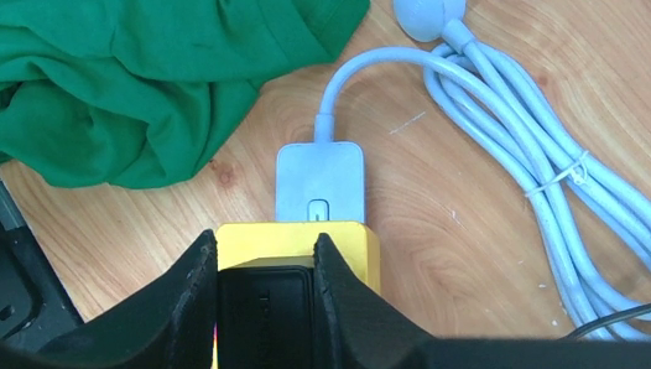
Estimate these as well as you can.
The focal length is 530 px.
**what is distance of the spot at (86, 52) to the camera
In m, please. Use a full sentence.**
Along the camera's viewing axis, the spot at (86, 52) is 0.27 metres out.

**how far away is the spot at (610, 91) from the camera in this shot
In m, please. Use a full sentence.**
From the viewpoint of this photo, the spot at (610, 91) is 0.28 metres away.

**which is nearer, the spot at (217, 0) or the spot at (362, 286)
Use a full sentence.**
Depth-wise, of the spot at (217, 0) and the spot at (362, 286), the nearer is the spot at (362, 286).

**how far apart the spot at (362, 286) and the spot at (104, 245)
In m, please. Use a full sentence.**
distance from the spot at (362, 286) to the spot at (104, 245) is roughly 0.24 metres

